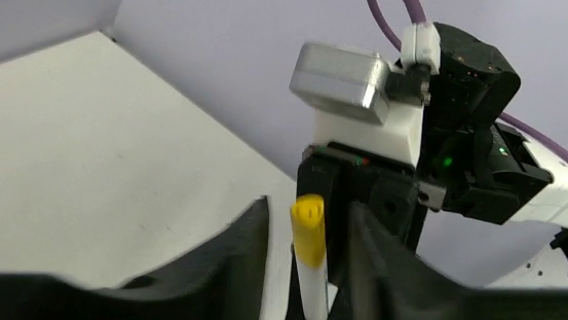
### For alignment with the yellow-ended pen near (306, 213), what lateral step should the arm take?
Left: 1 mm.

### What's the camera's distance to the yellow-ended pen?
140 mm.

